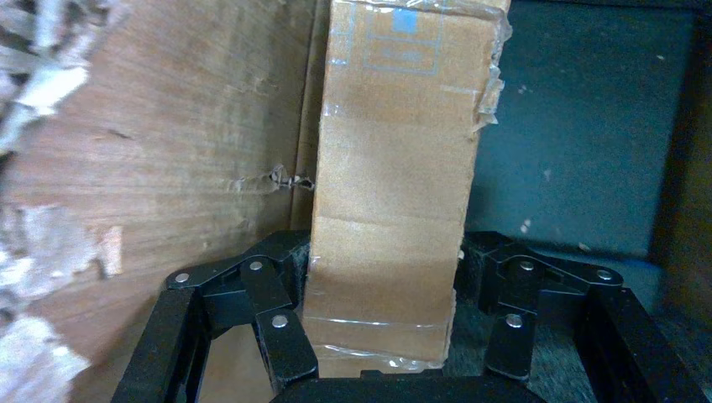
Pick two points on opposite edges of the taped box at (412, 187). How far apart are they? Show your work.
Physical size ≈ 5.2 cm
Edges: (316, 179), (469, 193)
Size in the image = √((469 - 316)² + (193 - 179)²) = 154 px
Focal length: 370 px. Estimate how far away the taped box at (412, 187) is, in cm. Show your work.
Distance = focal length · physical size / size in the image = 370 · 5.2 / 154 = 12.5 cm
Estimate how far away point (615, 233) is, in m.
0.274
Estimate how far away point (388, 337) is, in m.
0.133
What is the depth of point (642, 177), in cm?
26.6
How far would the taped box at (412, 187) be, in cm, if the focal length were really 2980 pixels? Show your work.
Distance = focal length · physical size / size in the image = 2980 · 5.2 / 154 = 100.6 cm
